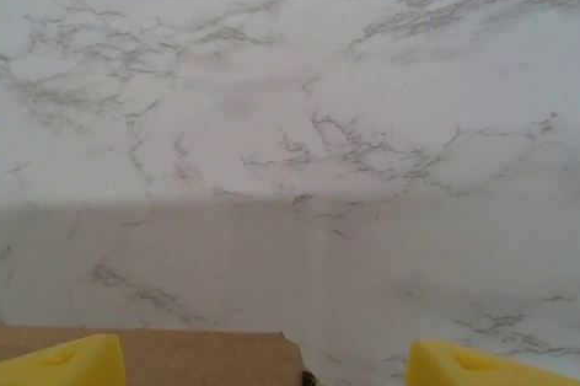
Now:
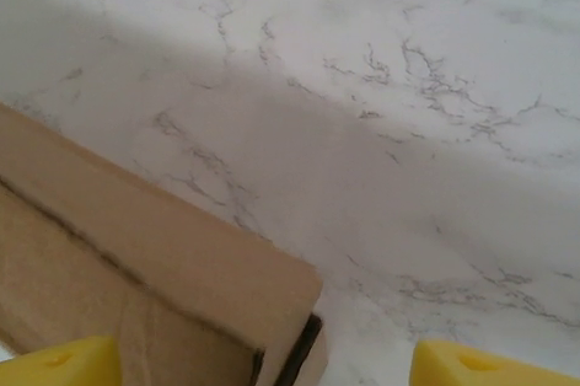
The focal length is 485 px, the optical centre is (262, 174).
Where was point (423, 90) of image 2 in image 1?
[345, 156]
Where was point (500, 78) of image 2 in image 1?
[414, 119]
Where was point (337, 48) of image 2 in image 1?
[251, 143]
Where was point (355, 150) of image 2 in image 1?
[299, 239]
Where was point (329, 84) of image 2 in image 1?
[254, 180]
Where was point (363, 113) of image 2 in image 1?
[295, 199]
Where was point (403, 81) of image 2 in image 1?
[324, 154]
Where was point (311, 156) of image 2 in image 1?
[257, 260]
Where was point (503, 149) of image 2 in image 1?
[442, 188]
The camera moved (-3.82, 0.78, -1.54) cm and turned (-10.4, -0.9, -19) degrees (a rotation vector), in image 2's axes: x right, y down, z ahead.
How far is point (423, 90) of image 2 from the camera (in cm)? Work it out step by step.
Match in image 1: (345, 156)
Lens distortion: small
With the camera's turn undone = (345, 156) rotated by (10.4, 0.9, 19) degrees = (370, 98)
Shift in x = 370 - 423 = -53 px
Pixels from centre = 370 - 262 = 108 px
Depth = (focal length * move right - pixels from centre * move ahead) / shift = (485 * (-3.82) - 108 * (-1.54)) / (-53) = (-1852.7 - (-166.32)) / (-53) = -1686.38 / (-53) = 31.8 cm
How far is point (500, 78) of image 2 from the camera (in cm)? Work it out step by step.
Match in image 1: (414, 119)
Lens distortion: small
With the camera's turn undone = (414, 119) rotated by (10.4, 0.9, 19) degrees = (451, 85)
Shift in x = 451 - 500 = -49 px
Pixels from centre = 451 - 262 = 189 px
Depth = (focal length * move right - pixels from centre * move ahead) / shift = (485 * (-3.82) - 189 * (-1.54)) / (-49) = (-1852.7 - (-291.06)) / (-49) = -1561.64 / (-49) = 31.9 cm
